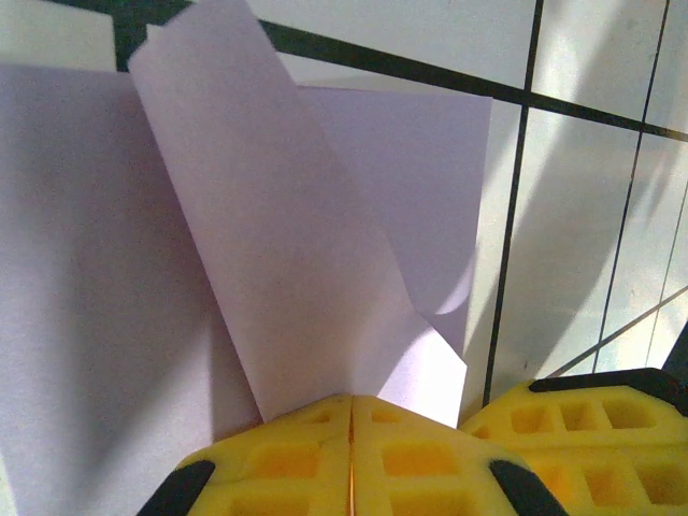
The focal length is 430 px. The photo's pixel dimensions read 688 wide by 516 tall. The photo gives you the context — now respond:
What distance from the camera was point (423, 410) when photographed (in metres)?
0.112

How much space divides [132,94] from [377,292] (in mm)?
56

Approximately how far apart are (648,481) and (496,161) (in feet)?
0.276

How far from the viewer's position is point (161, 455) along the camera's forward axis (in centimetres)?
6.8

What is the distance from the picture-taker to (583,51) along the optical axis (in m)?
0.130

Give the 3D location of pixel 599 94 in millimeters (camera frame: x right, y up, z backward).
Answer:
(88, 57, -144)

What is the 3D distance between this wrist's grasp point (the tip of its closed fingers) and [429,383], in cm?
2.8

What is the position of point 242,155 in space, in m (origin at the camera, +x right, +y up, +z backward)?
(-0.015, 0.015, -0.062)

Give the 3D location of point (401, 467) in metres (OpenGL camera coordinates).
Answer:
(0.010, -0.035, -0.073)

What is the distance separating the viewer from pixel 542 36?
114mm

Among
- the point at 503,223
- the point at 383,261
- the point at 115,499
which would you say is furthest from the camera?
the point at 503,223

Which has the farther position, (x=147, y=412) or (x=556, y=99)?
(x=556, y=99)

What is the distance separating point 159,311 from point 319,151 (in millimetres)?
35

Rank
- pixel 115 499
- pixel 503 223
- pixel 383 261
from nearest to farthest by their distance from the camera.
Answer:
pixel 115 499, pixel 383 261, pixel 503 223

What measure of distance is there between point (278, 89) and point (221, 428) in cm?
5.7

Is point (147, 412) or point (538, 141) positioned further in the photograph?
point (538, 141)

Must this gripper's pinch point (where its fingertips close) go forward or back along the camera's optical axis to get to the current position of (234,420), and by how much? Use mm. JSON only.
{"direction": "back", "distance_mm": 18}

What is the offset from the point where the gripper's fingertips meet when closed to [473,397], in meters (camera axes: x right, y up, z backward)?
(0.039, -0.008, -0.037)

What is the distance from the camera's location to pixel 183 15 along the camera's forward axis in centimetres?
5.4

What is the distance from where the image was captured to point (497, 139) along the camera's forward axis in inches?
4.32

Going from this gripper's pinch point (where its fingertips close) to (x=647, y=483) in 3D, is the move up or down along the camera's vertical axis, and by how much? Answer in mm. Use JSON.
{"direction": "down", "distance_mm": 18}

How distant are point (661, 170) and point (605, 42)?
103 millimetres

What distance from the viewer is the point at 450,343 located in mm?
116

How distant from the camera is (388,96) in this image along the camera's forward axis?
0.083 metres

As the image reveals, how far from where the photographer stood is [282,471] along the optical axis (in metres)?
0.073

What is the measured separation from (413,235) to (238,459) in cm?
5.8

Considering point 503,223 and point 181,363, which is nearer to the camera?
point 181,363
